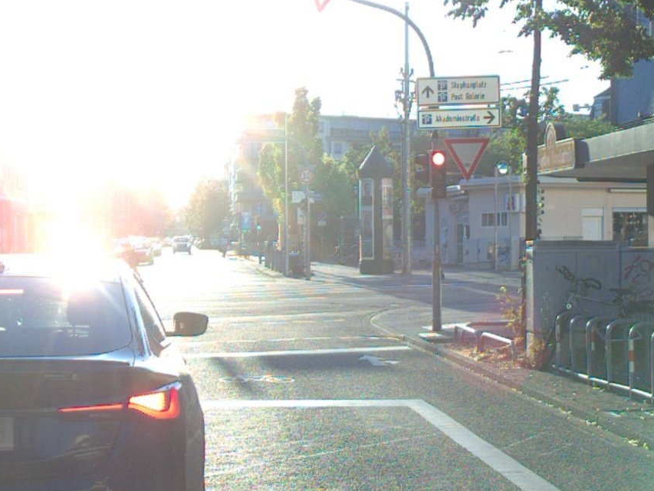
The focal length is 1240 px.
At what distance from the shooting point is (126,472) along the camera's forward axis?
15.1 feet

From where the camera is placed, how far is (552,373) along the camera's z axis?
562 inches

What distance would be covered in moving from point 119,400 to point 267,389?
8893 millimetres

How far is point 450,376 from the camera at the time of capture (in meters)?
15.0

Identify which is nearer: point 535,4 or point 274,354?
point 535,4

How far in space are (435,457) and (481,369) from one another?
21.5ft

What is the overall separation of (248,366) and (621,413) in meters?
6.21

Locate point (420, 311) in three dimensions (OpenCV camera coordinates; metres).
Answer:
(2.10, 1.41, 27.73)

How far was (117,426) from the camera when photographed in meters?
4.72

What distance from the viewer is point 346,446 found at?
9597mm

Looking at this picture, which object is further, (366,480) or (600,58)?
(600,58)

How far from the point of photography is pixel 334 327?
23336 mm

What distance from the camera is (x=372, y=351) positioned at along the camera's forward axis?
18302 millimetres

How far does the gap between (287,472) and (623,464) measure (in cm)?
245

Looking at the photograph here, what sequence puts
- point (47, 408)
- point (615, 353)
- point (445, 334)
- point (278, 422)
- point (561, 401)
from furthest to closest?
point (445, 334)
point (615, 353)
point (561, 401)
point (278, 422)
point (47, 408)

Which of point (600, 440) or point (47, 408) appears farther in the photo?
point (600, 440)

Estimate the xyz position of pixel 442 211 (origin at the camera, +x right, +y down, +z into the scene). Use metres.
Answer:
(6.43, -1.80, 68.51)

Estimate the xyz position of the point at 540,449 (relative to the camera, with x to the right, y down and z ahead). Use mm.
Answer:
(1647, 1507, 9490)

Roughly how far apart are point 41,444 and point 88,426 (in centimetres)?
18

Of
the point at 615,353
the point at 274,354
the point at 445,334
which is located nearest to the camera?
the point at 615,353

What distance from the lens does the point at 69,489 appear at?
459 centimetres

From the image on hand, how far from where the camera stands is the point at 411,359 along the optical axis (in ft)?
55.9

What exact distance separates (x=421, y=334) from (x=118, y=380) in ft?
53.9
